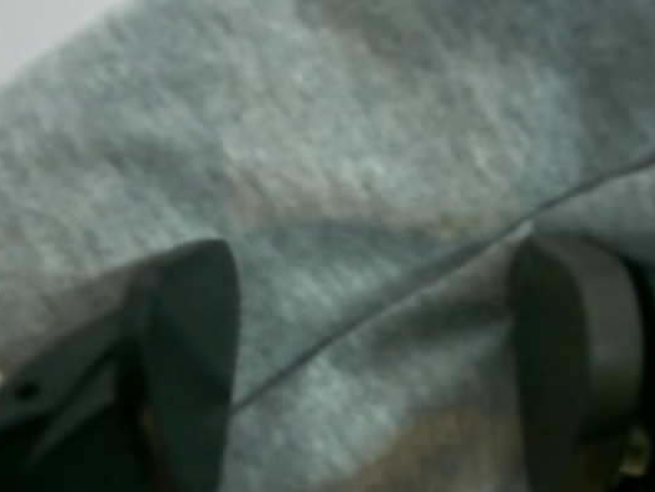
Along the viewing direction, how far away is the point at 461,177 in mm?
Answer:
Approximately 104mm
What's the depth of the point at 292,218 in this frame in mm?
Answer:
Approximately 111mm
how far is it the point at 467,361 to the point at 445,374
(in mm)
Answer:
Approximately 4mm
